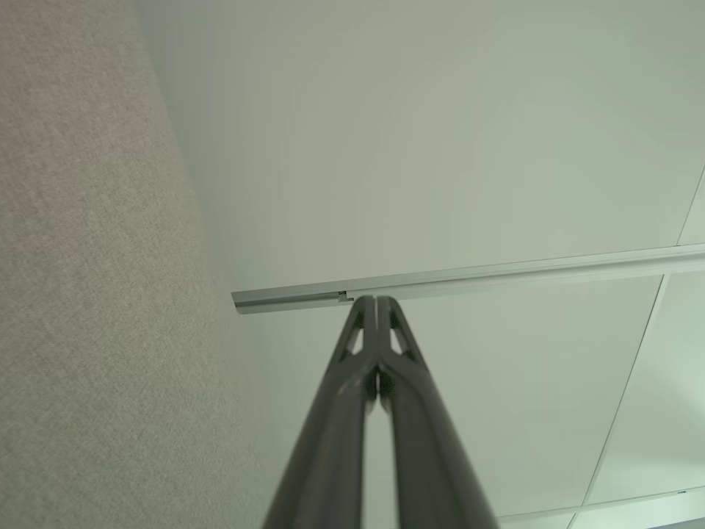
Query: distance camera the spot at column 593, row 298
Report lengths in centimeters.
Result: 84.0 cm
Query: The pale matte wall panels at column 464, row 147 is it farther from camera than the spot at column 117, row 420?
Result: yes
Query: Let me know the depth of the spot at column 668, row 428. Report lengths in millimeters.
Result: 1100 mm
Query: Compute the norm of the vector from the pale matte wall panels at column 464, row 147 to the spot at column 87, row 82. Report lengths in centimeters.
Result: 58.1 cm
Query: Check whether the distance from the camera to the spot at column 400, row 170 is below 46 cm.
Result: no
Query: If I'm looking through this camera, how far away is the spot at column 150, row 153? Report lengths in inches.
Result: 12.4 in
